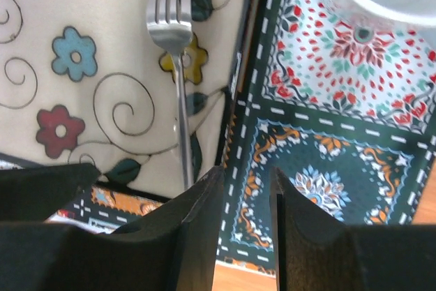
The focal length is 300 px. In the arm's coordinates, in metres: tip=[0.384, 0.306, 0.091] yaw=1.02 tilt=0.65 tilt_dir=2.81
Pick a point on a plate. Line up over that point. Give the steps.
Plate: at (105, 39)
Where the gripper would land: (264, 142)
Error right in the picture ≈ -0.106 m
Error up in the picture ≈ 0.069 m
Picture right, in the arm's axes = (cos(yaw), sin(yaw)) = (cos(1.02), sin(1.02)) = (0.523, 0.852)
Picture up, in the arm's axes = (-sin(yaw), cos(yaw)) = (-0.852, 0.523)
Move = error right * picture right + error up * picture up = -0.106 * (0.523, 0.852) + 0.069 * (-0.852, 0.523) = (-0.114, -0.054) m
Target = tip + move = (0.384, 0.306) + (-0.114, -0.054) = (0.270, 0.252) m
Distance to move = sqrt((-0.114)^2 + (-0.054)^2) = 0.126 m
Already lined up (within 0.02 m)? 0.126 >= 0.02, so no
